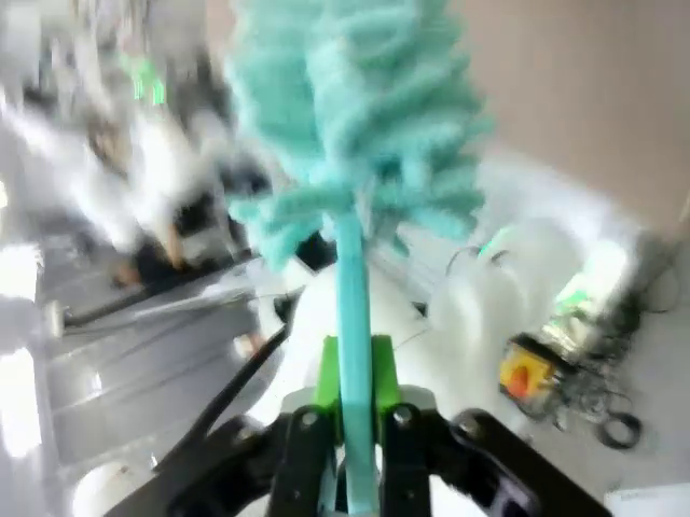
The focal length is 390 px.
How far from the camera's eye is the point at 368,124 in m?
0.09

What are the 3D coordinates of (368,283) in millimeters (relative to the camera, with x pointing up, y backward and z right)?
(-5, -110, 6)

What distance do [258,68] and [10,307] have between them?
4.20 meters

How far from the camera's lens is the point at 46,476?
193.7cm

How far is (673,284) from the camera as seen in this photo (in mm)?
898

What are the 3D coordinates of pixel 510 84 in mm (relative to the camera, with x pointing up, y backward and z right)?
(207, -383, 188)

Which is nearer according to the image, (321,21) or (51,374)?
(321,21)

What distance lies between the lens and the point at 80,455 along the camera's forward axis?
2.21 metres

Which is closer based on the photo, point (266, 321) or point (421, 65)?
point (421, 65)

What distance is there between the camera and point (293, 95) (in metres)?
0.10

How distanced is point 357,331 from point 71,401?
3591 mm

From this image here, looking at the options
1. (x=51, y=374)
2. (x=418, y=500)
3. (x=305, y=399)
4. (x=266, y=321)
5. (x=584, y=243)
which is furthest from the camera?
(x=51, y=374)

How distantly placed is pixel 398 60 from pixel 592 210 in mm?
523

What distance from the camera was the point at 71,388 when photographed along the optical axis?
269.7 cm

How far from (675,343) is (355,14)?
4.583ft

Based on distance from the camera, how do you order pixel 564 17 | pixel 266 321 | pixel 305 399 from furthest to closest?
1. pixel 266 321
2. pixel 564 17
3. pixel 305 399

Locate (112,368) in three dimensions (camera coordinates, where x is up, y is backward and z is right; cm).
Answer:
(-93.4, -299.9, -210.5)

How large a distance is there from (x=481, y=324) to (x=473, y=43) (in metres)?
0.33

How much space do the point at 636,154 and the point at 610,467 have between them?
156.2 centimetres

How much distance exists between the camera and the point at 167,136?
2.848ft

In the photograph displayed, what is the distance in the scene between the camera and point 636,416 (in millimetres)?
1076

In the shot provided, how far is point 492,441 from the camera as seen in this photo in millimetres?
86
